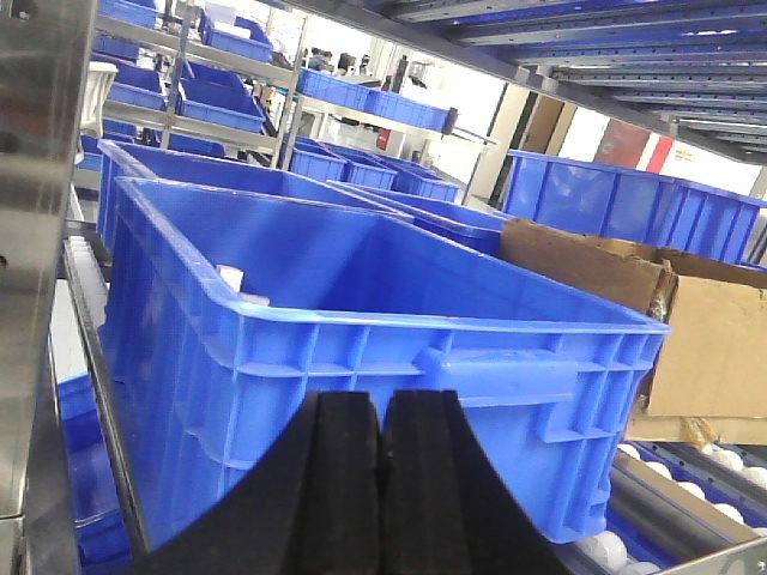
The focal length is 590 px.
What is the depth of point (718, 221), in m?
1.120
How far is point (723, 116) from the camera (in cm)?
117.8
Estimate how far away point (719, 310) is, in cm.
65.5
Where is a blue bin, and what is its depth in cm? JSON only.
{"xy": [193, 419], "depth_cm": 30.4}
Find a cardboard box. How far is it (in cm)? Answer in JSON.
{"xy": [704, 392], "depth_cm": 67.6}
